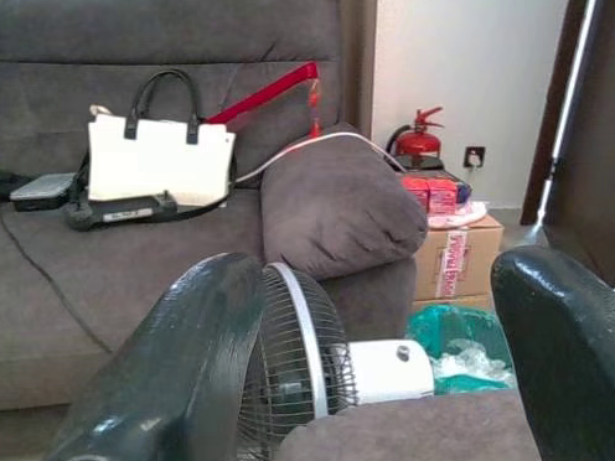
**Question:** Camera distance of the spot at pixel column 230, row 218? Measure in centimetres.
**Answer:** 103.8cm or so.

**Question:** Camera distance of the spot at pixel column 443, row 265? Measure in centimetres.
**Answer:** 108.9cm or so.

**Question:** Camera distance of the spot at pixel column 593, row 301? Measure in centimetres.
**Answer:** 7.0cm or so.

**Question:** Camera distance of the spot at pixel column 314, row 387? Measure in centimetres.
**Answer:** 52.2cm or so.

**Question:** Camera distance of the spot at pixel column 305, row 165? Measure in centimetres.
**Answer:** 102.3cm or so.

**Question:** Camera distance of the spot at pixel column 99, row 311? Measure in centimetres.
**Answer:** 83.2cm or so.

